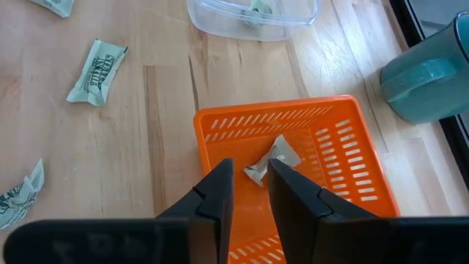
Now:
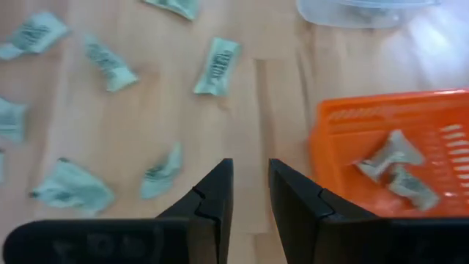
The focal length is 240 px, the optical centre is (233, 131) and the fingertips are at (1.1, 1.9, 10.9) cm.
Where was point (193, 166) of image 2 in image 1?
[61, 186]
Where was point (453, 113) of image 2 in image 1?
[325, 118]
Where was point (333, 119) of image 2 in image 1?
[216, 127]
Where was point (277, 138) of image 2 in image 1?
[165, 148]
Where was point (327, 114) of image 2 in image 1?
[209, 122]
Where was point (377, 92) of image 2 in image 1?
[263, 100]
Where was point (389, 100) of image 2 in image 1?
[272, 107]
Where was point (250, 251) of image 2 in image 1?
out of view
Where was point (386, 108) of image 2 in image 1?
[270, 115]
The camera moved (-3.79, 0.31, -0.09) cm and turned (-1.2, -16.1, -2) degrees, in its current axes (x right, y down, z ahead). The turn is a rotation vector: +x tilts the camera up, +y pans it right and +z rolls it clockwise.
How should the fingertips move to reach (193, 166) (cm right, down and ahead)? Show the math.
In image 1: (61, 186)
Lens distortion: small
With the camera's turn undone = (61, 186) rotated by (1.2, 16.1, 2) degrees = (147, 169)
Disparity in x = 147 - 193 = -46 px
Pixels from centre = 147 - 233 = -86 px
Depth = (focal length * move right - pixels from centre * move ahead) / disparity = (240 * (-3.79) - (-86) * (-0.09)) / (-46) = (-909.6 - 7.74) / (-46) = -917.34 / (-46) = 19.9 cm
Right of the camera = (x - centre x) * depth / focal length = (193 - 233) * 19.9 / 240 = -3.3 cm
Down from the camera = (y - centre y) * depth / focal length = (166 - 131) * 19.9 / 240 = 2.9 cm
Offset = (right, down, depth) - fingertips = (-3.3, 2.9, 19.9) - (1.1, 1.9, 10.9) = (-4.4, 1.0, 9.0) cm
Between the fingers? no
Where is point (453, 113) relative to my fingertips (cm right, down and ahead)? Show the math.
In image 1: (325, 118)
Lens distortion: small, but the point shifts too little to triangulate reliably
Depth by eye ~ 20.0 cm
Right of the camera ~ 18.6 cm
Down from the camera ~ -1.5 cm
Offset = (right, down, depth) - fingertips = (18.6, -1.5, 20.0) - (1.1, 1.9, 10.9) = (17.5, -3.4, 9.1) cm
Between the fingers? no
